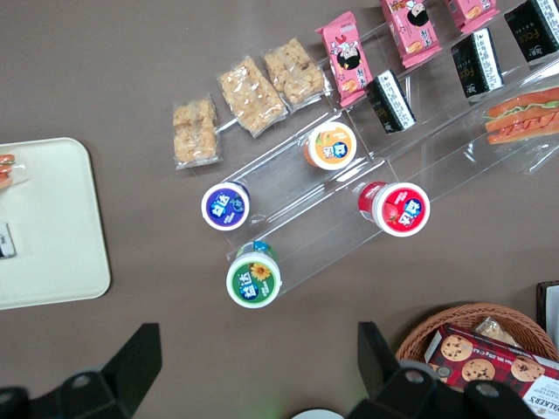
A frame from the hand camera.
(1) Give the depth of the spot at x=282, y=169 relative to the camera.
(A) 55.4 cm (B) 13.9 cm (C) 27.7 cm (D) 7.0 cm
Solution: A
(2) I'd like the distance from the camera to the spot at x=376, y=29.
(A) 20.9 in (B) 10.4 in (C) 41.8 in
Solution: A
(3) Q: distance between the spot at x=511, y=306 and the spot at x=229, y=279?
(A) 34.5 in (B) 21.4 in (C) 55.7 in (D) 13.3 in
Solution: B
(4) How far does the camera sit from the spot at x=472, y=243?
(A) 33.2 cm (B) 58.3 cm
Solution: B
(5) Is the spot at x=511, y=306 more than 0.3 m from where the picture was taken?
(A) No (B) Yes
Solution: B
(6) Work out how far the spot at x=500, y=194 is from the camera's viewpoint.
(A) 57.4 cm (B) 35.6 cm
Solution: A
